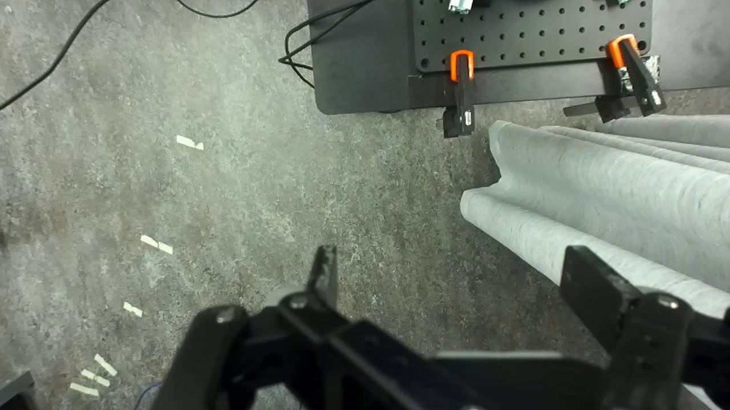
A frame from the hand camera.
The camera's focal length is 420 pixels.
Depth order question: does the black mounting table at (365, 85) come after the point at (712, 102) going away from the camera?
no
